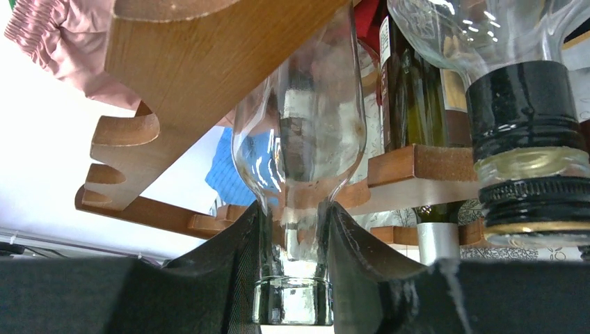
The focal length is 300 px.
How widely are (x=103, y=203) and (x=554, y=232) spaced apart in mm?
331

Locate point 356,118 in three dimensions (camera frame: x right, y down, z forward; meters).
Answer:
(0.024, -0.021, 0.121)

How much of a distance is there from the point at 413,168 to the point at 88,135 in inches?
27.43

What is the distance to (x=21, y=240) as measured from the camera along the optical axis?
68.0 centimetres

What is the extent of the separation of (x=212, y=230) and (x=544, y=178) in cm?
30.8

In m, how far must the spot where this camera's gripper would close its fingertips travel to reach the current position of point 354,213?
0.05

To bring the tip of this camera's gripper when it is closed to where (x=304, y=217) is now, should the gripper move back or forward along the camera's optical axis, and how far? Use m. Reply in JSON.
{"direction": "back", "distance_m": 0.032}

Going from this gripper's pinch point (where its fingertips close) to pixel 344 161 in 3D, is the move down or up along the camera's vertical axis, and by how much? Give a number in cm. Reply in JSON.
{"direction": "up", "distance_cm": 2.2}

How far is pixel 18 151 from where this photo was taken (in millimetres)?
594

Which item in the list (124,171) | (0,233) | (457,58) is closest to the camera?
(457,58)

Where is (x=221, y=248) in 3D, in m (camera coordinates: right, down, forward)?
(-0.022, 0.023, 0.088)

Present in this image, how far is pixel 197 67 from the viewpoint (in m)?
0.08

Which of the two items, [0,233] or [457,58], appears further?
[0,233]

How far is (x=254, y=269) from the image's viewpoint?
0.361ft

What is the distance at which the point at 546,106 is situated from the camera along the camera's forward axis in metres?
0.09

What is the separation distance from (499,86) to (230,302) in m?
0.10

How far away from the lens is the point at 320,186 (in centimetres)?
11.8

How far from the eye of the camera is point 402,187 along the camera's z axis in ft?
0.43

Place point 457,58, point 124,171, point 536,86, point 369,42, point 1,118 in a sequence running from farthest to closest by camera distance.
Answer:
point 1,118 → point 369,42 → point 124,171 → point 457,58 → point 536,86

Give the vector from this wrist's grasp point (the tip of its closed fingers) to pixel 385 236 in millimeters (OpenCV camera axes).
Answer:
(76, 39, 109)

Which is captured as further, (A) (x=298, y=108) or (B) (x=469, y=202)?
(B) (x=469, y=202)

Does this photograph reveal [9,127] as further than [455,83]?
Yes

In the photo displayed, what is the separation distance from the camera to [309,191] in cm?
11.7

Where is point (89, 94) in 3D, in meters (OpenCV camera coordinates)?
(-0.269, -0.097, 0.384)

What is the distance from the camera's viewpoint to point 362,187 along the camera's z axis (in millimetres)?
156

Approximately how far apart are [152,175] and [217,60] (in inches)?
5.03

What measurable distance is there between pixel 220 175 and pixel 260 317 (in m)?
0.48
